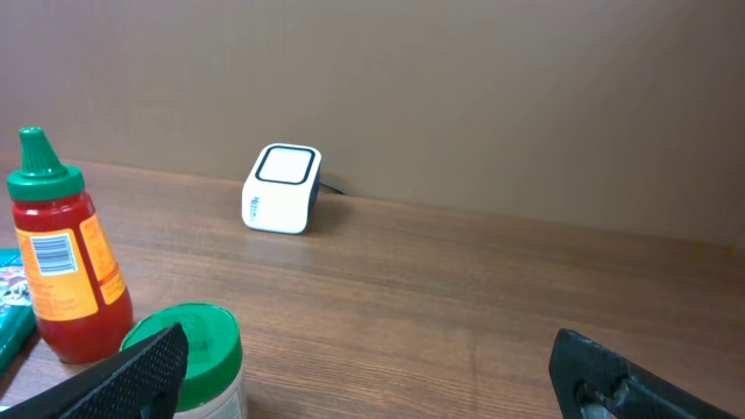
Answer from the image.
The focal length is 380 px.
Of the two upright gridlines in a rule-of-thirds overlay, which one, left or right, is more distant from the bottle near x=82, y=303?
right
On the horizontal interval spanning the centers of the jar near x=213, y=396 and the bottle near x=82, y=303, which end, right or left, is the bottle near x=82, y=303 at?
left
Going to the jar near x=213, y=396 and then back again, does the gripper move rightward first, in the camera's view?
no
